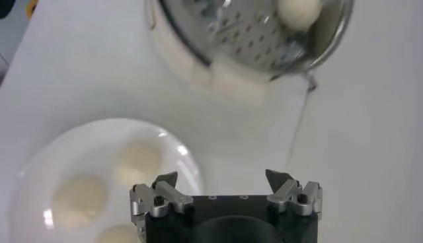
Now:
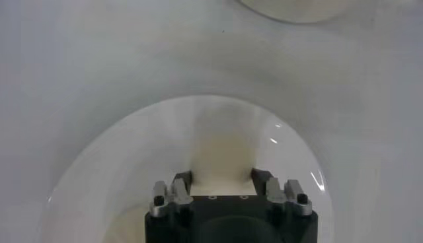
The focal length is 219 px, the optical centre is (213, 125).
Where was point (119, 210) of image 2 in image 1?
[66, 176]
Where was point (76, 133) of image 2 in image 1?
[50, 125]
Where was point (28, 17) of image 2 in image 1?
[37, 52]
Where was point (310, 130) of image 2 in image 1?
[201, 152]
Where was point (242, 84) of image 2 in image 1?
[162, 116]
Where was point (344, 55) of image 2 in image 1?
[233, 110]
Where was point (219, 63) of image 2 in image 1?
[150, 101]
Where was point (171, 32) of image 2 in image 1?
[124, 77]
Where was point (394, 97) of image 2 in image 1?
[260, 142]
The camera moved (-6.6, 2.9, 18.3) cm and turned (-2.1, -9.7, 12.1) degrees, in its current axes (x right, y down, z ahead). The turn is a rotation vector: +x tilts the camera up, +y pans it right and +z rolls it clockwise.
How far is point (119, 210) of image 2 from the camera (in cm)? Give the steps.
Match in image 1: (66, 176)
Lens distortion: small
Corrected for the turn = (66, 176) rotated by (2.1, 9.7, -12.1) degrees = (127, 187)
Shift in y = 187 - 210 = -23 px
Pixels from centre = 187 - 125 = 62 px
Depth = (focal length * move down - pixels from centre * move ahead) / shift = (219 * 2.9 - 62 * 18.3) / (-23) = (635.1 - 1134.6) / (-23) = -499.5 / (-23) = 21.7 cm
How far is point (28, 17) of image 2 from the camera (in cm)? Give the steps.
Match in image 1: (37, 52)
Lens distortion: small
Corrected for the turn = (37, 52) rotated by (2.1, 9.7, -12.1) degrees = (79, 83)
Shift in y = 83 - 17 = 66 px
Pixels from centre = 83 - 125 = -42 px
Depth = (focal length * move down - pixels from centre * move ahead) / shift = (219 * 2.9 - (-42) * 18.3) / 66 = (635.1 - (-768.6)) / 66 = 1403.7 / 66 = 21.3 cm
